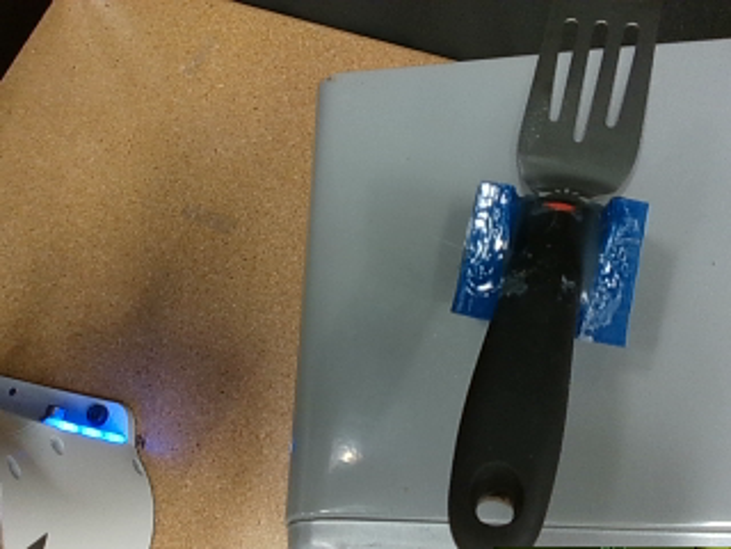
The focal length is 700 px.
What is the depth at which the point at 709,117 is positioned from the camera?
0.25 meters

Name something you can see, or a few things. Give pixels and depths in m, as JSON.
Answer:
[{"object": "black spatula", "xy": [537, 252], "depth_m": 0.200}]

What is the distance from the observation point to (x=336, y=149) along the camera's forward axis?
0.28 m

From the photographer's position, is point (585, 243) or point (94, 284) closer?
point (585, 243)

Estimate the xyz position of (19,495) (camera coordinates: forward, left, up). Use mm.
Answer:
(386, 197, -122)

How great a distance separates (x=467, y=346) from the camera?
0.799 feet

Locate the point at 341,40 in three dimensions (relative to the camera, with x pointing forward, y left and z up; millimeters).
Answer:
(605, 31, 201)

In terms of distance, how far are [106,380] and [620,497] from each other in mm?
426

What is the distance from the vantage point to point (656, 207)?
24.6 centimetres

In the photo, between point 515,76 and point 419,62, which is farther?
point 419,62

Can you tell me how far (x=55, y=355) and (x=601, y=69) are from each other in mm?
465

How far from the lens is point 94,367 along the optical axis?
544 millimetres

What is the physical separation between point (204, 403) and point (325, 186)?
293 mm

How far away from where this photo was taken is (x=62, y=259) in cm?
58.2

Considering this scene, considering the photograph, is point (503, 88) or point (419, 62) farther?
point (419, 62)

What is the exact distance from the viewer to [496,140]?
0.876ft

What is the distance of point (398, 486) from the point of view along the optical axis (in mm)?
234

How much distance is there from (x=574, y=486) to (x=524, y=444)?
6.6 centimetres
